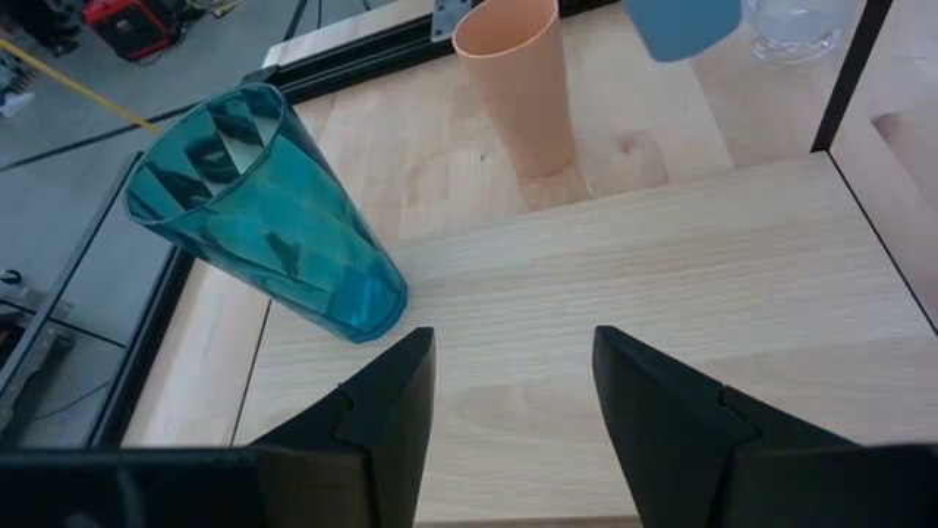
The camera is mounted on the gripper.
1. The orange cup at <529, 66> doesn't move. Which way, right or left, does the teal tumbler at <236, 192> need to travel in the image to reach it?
right
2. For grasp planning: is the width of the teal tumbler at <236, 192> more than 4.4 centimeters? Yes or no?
yes
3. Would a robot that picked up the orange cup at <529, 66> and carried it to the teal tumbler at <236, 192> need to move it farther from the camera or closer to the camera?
closer
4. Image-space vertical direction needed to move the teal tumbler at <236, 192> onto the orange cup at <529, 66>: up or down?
up
